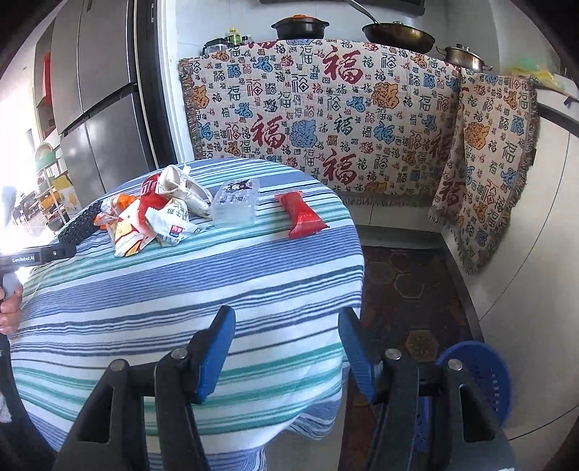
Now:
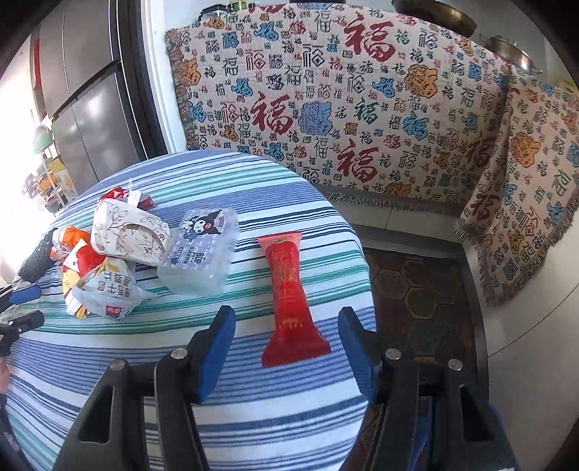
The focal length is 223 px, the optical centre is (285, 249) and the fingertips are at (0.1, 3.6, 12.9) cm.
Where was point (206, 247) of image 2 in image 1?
[243, 194]
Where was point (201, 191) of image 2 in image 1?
[225, 180]
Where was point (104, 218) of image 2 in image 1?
[171, 174]
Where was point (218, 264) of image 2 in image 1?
[252, 206]
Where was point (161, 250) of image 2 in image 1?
[208, 201]
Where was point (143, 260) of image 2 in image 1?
[199, 203]
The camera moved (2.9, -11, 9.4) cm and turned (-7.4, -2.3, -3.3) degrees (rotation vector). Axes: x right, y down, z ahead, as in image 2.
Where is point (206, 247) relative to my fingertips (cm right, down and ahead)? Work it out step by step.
Match in image 1: (243, 194)
Lens distortion: small
Corrected for the turn = (243, 194) rotated by (7.4, 2.3, 3.3) degrees = (255, 161)
Parallax in y = 161 − 247 = -86 px
Pixels from centre = 161 − 249 = -88 px
Depth = (focal length × move down − pixels from centre × move ahead) ÷ parallax = (223 × (-11) − (-88) × 9.4) ÷ (-86) = (-2453 − (-827.2)) ÷ (-86) = -1625.8 ÷ (-86) = 18.9 cm
Right of the camera ≈ -7.1 cm
Down from the camera ≈ -0.1 cm
Offset = (right, down, depth) − fingertips = (-7.1, -0.1, 18.9) − (0.1, 3.6, 12.9) = (-7.2, -3.7, 6.0) cm
Would closing now pinch that exact spot? no
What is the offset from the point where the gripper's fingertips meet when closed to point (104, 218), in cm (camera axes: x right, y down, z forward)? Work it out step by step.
Match in image 1: (171, 174)
Lens distortion: too large to triangulate
Depth by eye ≈ 14.7 cm
Right of the camera ≈ -16.1 cm
Down from the camera ≈ -2.7 cm
Offset = (right, down, depth) − fingertips = (-16.1, -2.7, 14.7) − (0.1, 3.6, 12.9) = (-16.2, -6.3, 1.8) cm
Would closing now pinch that exact spot? no
